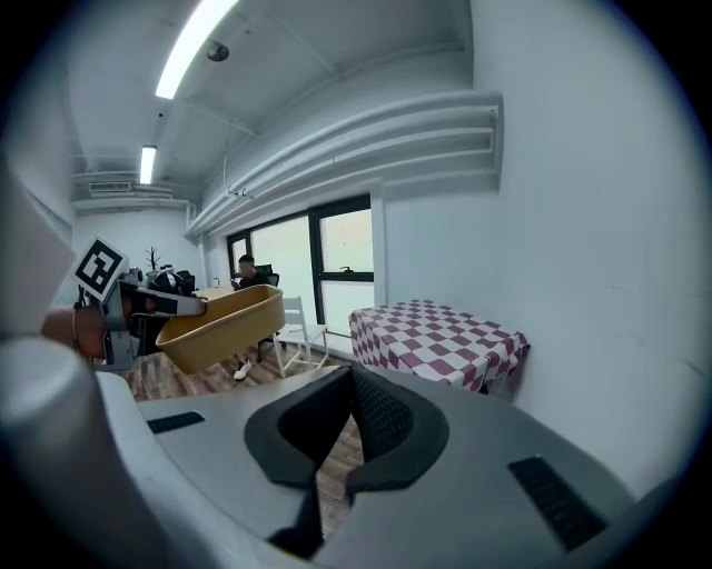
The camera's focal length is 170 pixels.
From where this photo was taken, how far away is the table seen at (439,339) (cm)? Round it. 68 cm
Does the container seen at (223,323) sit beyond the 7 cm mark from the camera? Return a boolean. true
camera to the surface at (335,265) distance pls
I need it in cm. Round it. 204 cm
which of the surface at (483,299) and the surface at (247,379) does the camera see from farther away the surface at (247,379)
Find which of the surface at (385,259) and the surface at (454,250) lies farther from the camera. the surface at (385,259)
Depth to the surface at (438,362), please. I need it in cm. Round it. 53 cm
